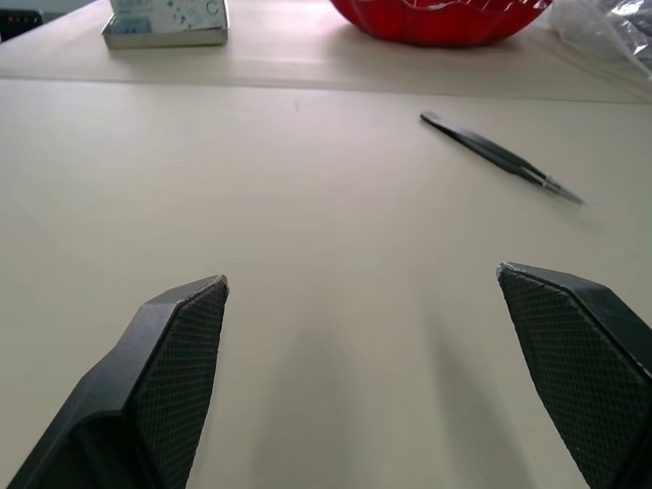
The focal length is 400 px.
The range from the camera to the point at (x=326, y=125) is 25 centimeters.
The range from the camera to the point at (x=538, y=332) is 8 centimeters.
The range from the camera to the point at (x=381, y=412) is 11 centimeters.
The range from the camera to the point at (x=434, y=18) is 36 centimeters.
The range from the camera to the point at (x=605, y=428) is 6 centimeters.
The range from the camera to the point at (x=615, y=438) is 6 centimeters.
